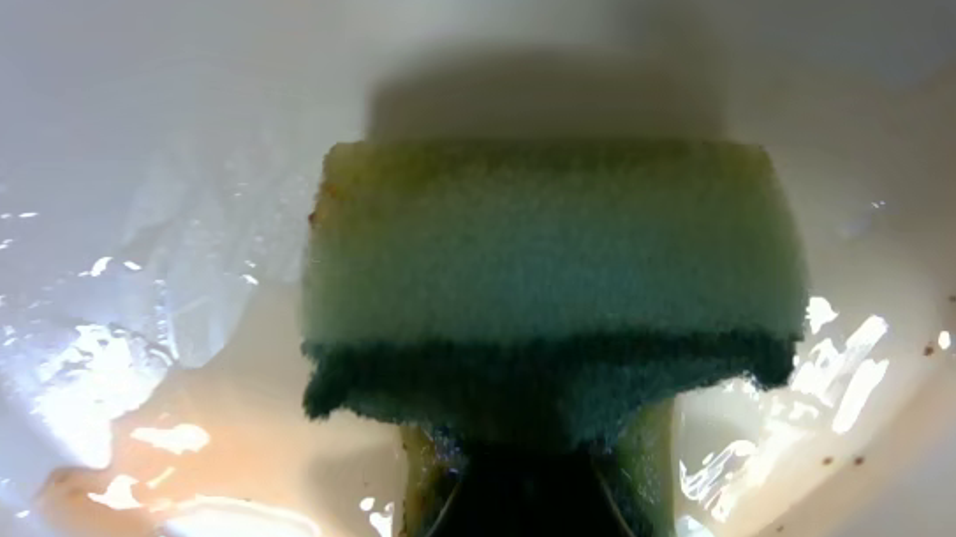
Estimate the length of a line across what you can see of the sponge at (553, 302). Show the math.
True size ≈ 4.1 cm
Endpoints: (552, 142), (555, 452)
Size in pixels = √((555 - 552)² + (452 - 142)²) = 310 px
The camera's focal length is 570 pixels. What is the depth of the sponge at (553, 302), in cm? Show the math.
Depth = focal length × true size / size in pixels = 570 × 4.1 / 310 = 7.5 cm
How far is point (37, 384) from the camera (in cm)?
8.6
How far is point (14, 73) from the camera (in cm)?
6.5
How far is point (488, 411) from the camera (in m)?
0.073
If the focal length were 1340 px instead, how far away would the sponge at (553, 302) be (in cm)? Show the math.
Depth = focal length × true size / size in pixels = 1340 × 4.1 / 310 = 17.7 cm
